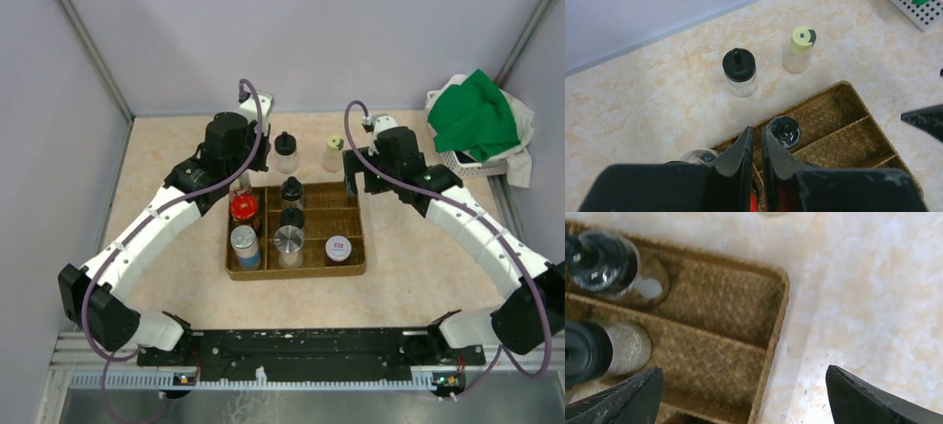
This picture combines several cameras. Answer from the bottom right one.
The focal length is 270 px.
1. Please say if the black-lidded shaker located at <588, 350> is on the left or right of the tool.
Left
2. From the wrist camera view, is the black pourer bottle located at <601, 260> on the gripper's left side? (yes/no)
Yes
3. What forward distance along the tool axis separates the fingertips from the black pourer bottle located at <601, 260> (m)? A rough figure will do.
Roughly 0.12 m
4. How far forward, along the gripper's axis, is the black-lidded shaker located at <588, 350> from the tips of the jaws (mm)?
Roughly 68 mm
